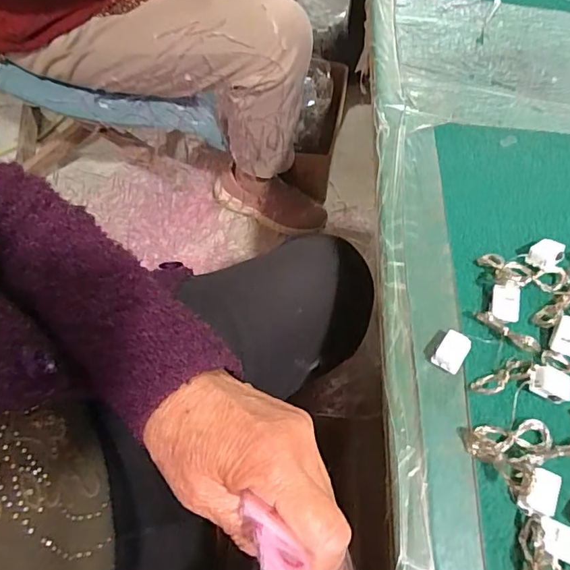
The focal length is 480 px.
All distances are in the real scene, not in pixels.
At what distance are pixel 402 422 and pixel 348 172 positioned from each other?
91.7cm

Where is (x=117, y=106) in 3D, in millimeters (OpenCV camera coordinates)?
(-287, -307, 824)

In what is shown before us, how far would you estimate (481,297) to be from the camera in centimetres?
38.0

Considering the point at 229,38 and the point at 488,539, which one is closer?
the point at 488,539

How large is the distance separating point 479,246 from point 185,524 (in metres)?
0.31

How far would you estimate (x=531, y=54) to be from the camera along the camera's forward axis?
515mm

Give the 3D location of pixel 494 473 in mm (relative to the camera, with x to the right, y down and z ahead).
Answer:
(140, 126, 321)

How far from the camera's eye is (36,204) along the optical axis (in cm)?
31.3

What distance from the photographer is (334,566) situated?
0.21 m

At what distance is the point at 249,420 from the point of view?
229mm

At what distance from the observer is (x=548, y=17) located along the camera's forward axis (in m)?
0.54

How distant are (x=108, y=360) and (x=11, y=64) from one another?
71.0cm

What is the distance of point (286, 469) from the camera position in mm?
213

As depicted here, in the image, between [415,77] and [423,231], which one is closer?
[423,231]

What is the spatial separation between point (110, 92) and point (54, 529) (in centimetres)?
74.4

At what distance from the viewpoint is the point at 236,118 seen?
0.79 m

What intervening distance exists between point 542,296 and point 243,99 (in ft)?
1.76

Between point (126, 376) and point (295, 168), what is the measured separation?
2.872 ft

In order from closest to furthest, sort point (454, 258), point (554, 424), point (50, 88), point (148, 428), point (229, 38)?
point (148, 428) → point (554, 424) → point (454, 258) → point (229, 38) → point (50, 88)

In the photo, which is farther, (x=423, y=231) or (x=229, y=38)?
(x=229, y=38)

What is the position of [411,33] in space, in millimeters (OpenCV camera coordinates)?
(141, -282, 531)

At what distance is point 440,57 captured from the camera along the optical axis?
1.661 feet

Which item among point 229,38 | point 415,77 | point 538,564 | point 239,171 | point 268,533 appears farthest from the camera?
point 239,171
